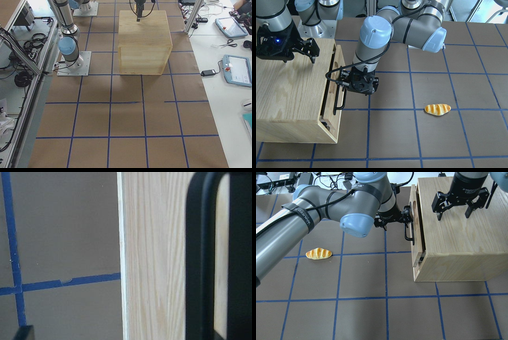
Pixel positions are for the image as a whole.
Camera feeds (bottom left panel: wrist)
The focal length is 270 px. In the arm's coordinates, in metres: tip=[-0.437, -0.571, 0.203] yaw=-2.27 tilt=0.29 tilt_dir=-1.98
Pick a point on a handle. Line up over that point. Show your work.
Handle: pixel (199, 304)
Where the gripper would land: (65, 281)
Gap right in the image ≈ 0.028 m
Gap up in the image ≈ 0.026 m, ignoring height (the point only appears below the landing spot because of the viewpoint)
Image right, in the arm's axes = (cos(yaw), sin(yaw)) = (cos(-2.27), sin(-2.27)) = (-0.644, -0.765)
Image up, in the arm's axes = (-sin(yaw), cos(yaw)) = (0.765, -0.644)
Move = gap right × image right + gap up × image up = 0.028 × (-0.644, -0.765) + 0.026 × (0.765, -0.644) = (0.002, -0.038) m
Goal = tip + move = (-0.437, -0.571) + (0.002, -0.038) = (-0.435, -0.609) m
Distance to move = √(0.002² + (-0.038)²) = 0.038 m
Already lined up (within 0.02 m)? 0.038 ≥ 0.02, so no
